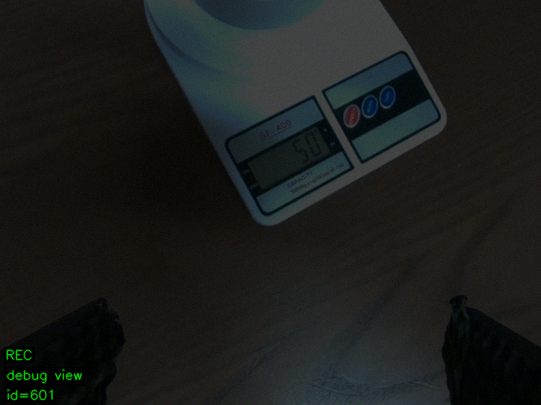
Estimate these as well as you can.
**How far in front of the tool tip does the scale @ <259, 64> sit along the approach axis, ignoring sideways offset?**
The axial distance from the jaws to the scale @ <259, 64> is 184 mm.

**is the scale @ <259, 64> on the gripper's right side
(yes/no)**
no

